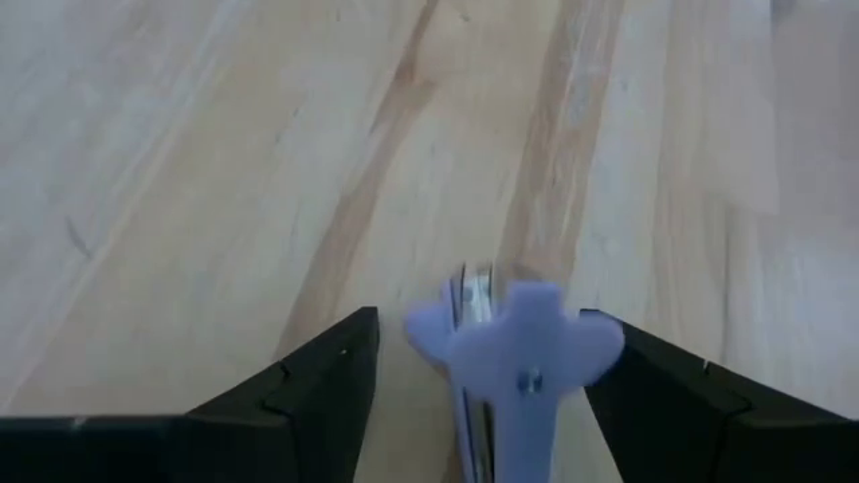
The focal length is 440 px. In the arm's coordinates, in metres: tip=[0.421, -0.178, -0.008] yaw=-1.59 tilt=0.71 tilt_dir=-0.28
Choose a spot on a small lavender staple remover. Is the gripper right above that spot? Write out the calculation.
Small lavender staple remover: pixel (517, 361)
Where the gripper would land: (472, 321)
Error right in the picture ~ 0.004 m
Error up in the picture ~ -0.011 m
Picture right, in the arm's axes = (cos(yaw), sin(yaw)) = (cos(-1.59), sin(-1.59)) = (-0.019, -1.000)
Picture up, in the arm's axes = (-sin(yaw), cos(yaw)) = (1.000, -0.019)
Move = error right * picture right + error up * picture up = 0.004 * (-0.019, -1.000) + (-0.011) * (1.000, -0.019) = (-0.011, -0.004) m
Goal = tip + move = (0.421, -0.178) + (-0.011, -0.004) = (0.410, -0.182) m
Distance to move = sqrt((-0.011)**2 + (-0.004)**2) = 0.012 m
Lined up (within 0.02 m)? 0.012 < 0.02, so yes
